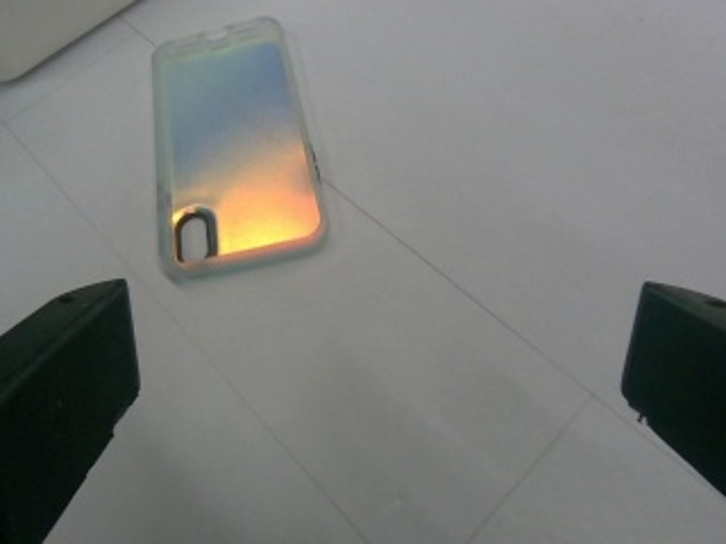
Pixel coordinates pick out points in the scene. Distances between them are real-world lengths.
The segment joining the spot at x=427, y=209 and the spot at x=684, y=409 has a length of 148 mm.
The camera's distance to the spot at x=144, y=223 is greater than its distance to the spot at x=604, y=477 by 54 mm.
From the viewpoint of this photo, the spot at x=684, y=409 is 83 mm away.
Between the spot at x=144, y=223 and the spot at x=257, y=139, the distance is 69 mm.
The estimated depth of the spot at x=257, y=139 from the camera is 243 mm.
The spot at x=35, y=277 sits 217 mm from the camera.
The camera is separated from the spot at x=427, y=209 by 220 mm.
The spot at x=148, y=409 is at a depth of 189 mm.
